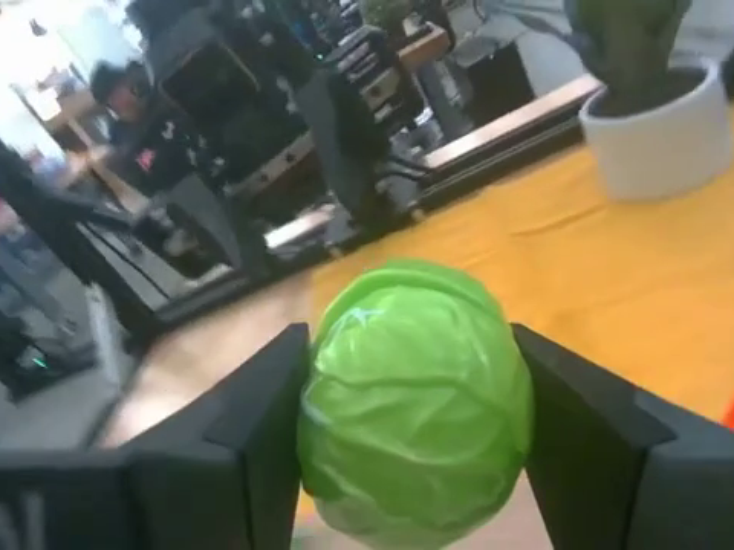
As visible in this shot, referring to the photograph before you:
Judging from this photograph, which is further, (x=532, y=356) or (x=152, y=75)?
(x=152, y=75)

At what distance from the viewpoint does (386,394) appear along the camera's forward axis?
0.249 ft

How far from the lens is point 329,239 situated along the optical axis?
622 millimetres

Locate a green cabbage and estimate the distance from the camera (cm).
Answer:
(412,401), 7.5 cm

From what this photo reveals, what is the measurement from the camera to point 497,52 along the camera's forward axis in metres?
2.328

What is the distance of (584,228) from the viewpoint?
412 mm

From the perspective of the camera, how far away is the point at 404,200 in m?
0.596

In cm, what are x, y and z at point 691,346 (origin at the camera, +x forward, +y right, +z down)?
(27.6, 18.0, 3.9)

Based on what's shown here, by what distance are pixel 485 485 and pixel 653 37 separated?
1.260ft

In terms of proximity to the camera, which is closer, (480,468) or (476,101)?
(480,468)

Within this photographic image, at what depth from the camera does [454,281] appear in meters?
0.092

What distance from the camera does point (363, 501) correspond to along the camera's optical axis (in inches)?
3.02

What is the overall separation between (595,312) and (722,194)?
0.133 meters

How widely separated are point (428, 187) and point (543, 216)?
183 millimetres

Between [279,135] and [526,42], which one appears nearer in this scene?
[279,135]

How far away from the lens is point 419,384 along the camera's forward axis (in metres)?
0.076

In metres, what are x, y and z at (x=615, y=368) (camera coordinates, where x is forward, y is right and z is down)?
(0.290, 0.144, 0.055)

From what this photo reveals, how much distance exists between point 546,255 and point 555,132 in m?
0.207
